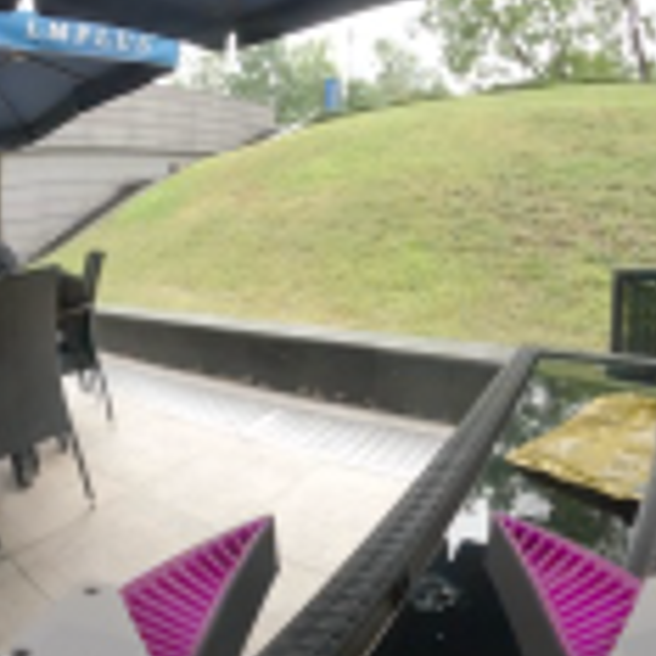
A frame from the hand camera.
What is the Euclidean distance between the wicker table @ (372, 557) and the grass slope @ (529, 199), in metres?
Roughly 3.70 m.
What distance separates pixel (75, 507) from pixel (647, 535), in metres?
I'd say 1.77 m.
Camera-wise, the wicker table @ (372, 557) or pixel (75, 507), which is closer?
The wicker table @ (372, 557).
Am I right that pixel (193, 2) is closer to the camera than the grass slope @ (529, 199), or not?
Yes.
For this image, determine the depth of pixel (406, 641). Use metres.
Around 0.24 m.
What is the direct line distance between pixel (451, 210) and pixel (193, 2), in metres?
They're about 2.52 m apart.
